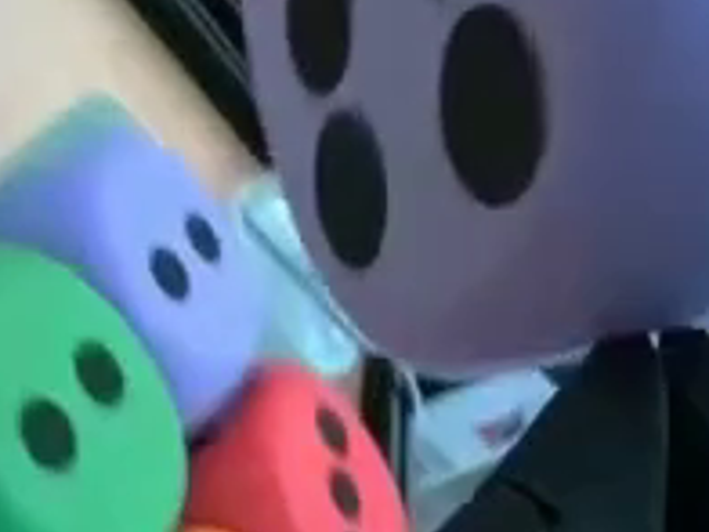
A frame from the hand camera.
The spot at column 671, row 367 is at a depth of 9.4 cm.
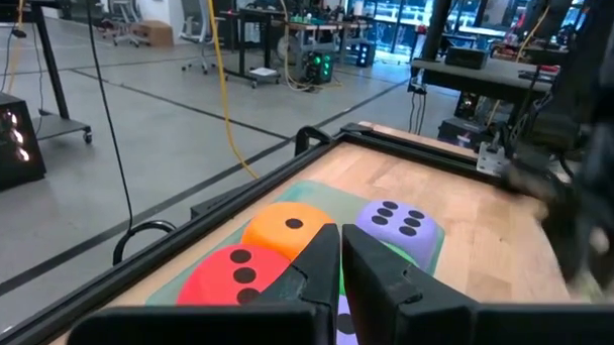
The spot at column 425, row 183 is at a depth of 61.0 cm.
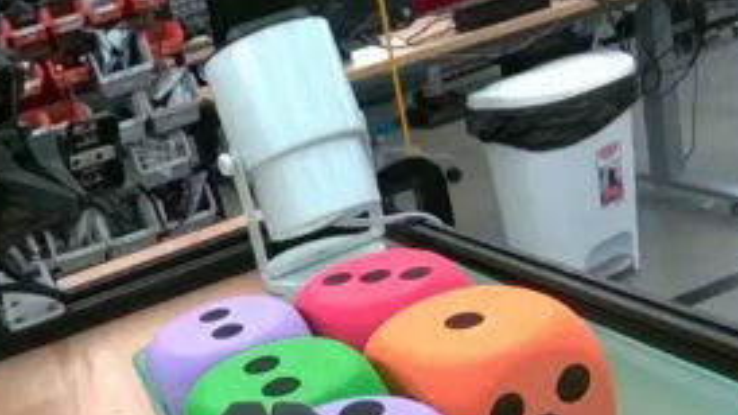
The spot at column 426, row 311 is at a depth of 40.5 cm.
